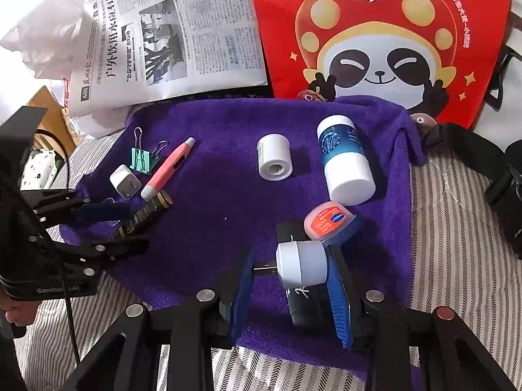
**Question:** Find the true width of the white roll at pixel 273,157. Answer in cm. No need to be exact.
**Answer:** About 3 cm, judging by the image.

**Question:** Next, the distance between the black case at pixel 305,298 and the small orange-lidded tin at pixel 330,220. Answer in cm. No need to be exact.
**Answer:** Just about 6 cm.

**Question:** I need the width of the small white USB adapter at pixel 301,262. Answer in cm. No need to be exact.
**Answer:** Approximately 2 cm.

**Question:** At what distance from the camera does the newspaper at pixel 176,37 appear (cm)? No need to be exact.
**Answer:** I'd say 21 cm.

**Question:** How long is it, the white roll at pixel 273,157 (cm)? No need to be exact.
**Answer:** I'd guess 4 cm.

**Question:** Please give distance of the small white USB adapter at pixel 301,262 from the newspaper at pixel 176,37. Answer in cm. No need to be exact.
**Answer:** roughly 27 cm

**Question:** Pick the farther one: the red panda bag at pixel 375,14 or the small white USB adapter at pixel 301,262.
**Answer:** Farther: the red panda bag

